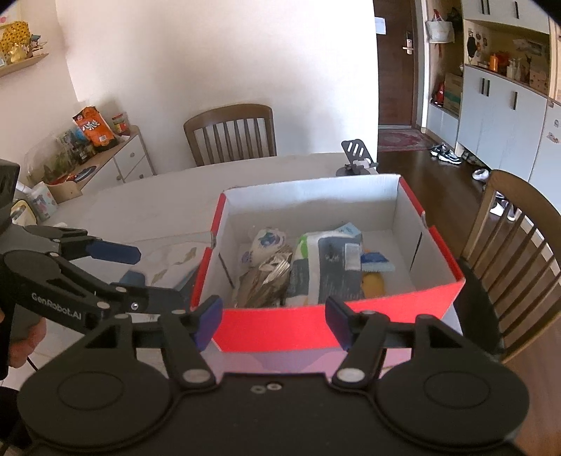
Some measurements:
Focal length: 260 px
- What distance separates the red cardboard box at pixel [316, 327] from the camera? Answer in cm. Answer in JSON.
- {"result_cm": 25.0}
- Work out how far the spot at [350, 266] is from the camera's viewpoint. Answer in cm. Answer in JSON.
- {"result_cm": 27.4}
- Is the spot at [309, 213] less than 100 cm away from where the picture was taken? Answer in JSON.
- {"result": true}
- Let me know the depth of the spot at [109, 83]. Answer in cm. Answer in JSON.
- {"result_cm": 100.0}
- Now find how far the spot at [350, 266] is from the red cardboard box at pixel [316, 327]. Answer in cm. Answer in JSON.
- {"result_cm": 7.5}
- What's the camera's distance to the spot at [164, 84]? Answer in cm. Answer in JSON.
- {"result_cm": 106.1}
